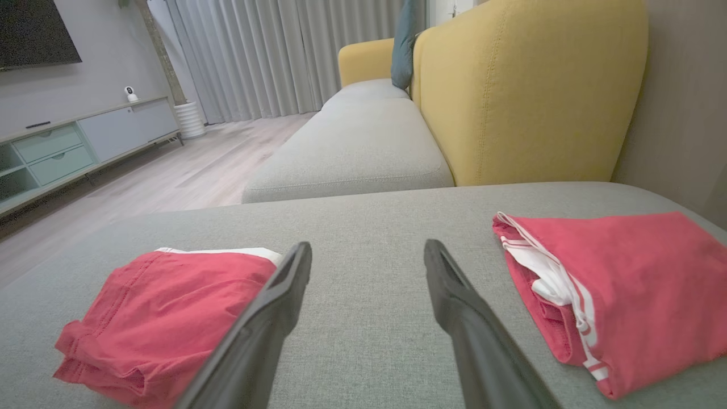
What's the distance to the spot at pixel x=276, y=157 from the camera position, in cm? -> 86.1 cm
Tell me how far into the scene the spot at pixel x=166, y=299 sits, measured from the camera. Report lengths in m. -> 0.260 m
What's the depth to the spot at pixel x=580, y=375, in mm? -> 205 mm
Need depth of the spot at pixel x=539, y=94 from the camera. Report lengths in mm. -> 499 mm
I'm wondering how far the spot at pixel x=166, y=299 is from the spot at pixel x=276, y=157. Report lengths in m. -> 0.671 m
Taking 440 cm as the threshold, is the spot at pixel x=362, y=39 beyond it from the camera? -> No
